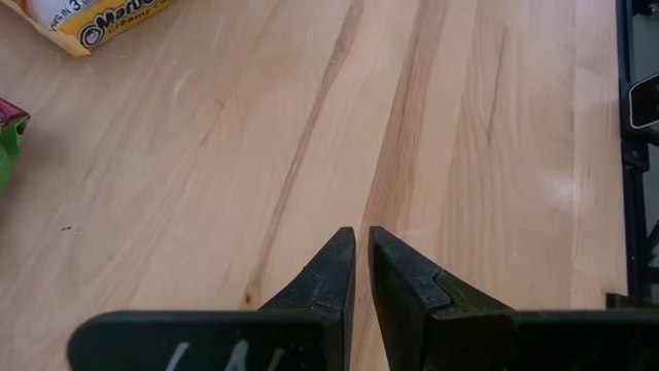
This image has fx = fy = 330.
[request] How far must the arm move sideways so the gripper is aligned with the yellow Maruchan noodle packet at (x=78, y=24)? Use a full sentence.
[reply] Lining my fingers up with the yellow Maruchan noodle packet at (x=78, y=24) takes a sideways move of 13.4 cm to the left.
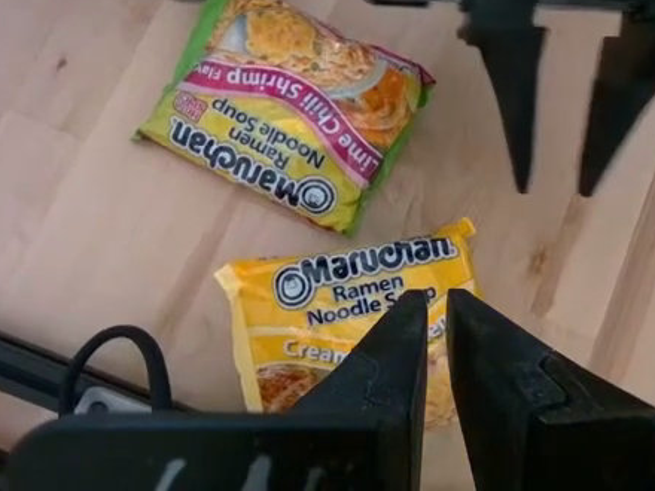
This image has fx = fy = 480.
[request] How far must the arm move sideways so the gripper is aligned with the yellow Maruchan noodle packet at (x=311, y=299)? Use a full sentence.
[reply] Lining my fingers up with the yellow Maruchan noodle packet at (x=311, y=299) takes a sideways move of 5.3 cm to the left.
